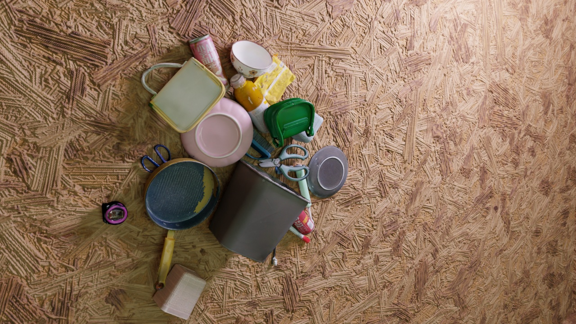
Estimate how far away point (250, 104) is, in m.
1.093
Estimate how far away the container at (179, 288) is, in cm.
112.4
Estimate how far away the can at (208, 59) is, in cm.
105.8
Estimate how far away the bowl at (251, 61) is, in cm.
110.3
